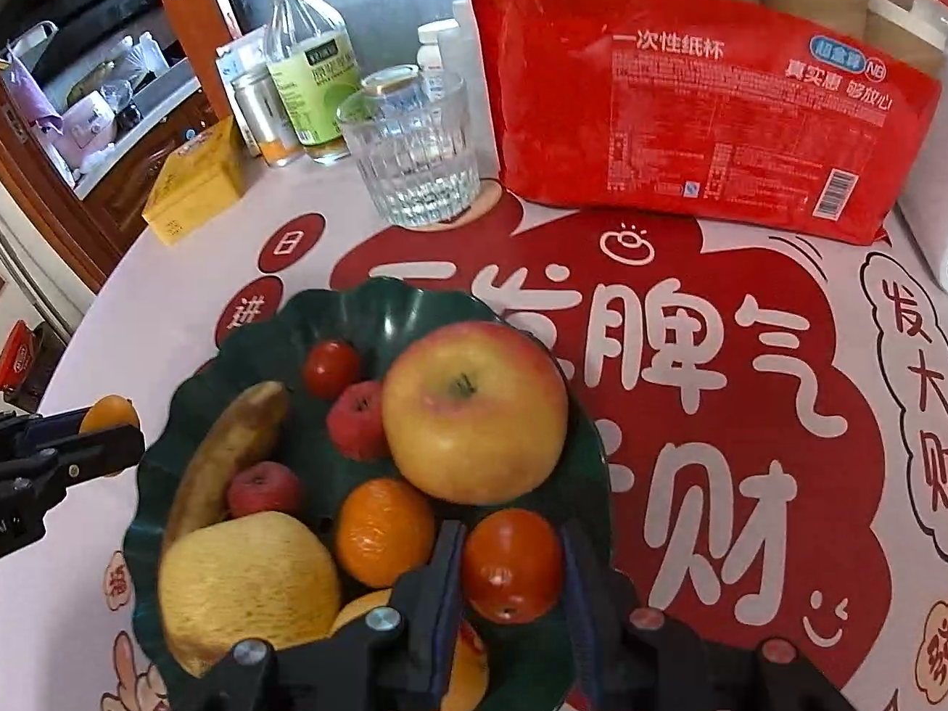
<question>If someone viewed this photo upside down, would the red-orange tomato-like fruit at pixel [510, 564] look higher than the banana to them?</question>
<answer>yes</answer>
<question>When painting this scene from back to front, would the yellow pear be painted before the banana?</question>
<answer>no</answer>
<question>Suppose this picture is shown in a mirrored, selfie-style preview. Does the banana appear on the right or left side of the red-orange tomato-like fruit at pixel [510, 564]?</question>
<answer>right</answer>
<question>Approaching the banana to sweep it over to the mandarin at pixel [384, 533]: come at it from the right or left, in camera terms?</question>
<answer>left</answer>
<question>Which way must the camera pan, left or right, for the yellow pear to arrive at the middle of the frame?</question>
<answer>left</answer>
<question>Which way must the camera pan, right or left, for the yellow pear to leave the frame without ever passing the middle?</question>
<answer>right</answer>
